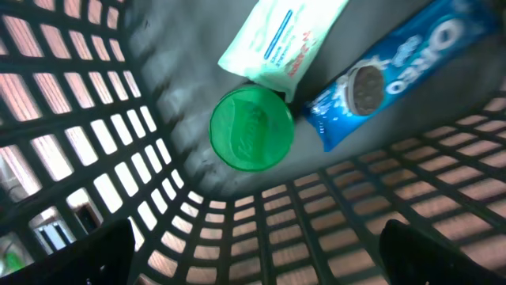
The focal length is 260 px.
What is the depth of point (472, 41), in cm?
25.1
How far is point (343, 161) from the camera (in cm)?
27.8
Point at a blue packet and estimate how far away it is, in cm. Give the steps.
Pixel: (454, 22)
Edges: (380, 41), (413, 86)
Apparent span = √((413 − 380)² + (86 − 41)²) = 56 px
Physical span ≈ 5.6 cm
Depth = focal length × physical span / apparent span = 260 × 5.6 / 56 = 26.0 cm
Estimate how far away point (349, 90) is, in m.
0.246
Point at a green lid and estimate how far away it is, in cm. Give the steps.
Pixel: (251, 121)
Edges: (222, 99), (281, 159)
Apparent span = √((281 − 222)² + (159 − 99)²) = 84 px
Physical span ≈ 6.5 cm
Depth = focal length × physical span / apparent span = 260 × 6.5 / 84 = 20.1 cm
